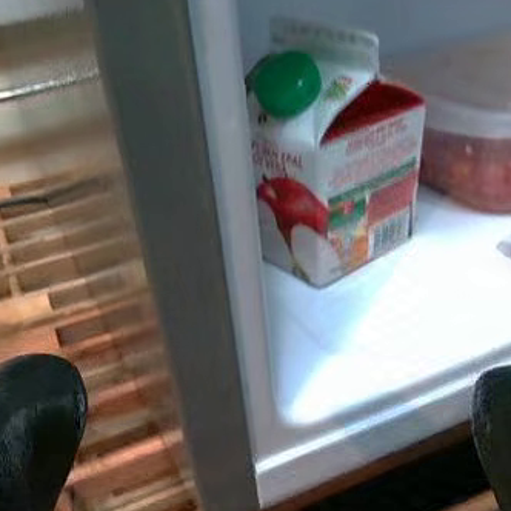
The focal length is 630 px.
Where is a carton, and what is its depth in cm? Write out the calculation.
Pixel: (333, 177)
Endpoints: (336, 28), (336, 280)
Size in pixels = 280 − 28 = 252 px
Real size ≈ 11.2 cm
Distance = focal length × real size / size in pixels = 630 × 11.2 / 252 = 28.0 cm
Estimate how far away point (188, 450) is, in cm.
22.4
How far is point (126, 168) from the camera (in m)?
0.159
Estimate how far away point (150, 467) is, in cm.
27.1
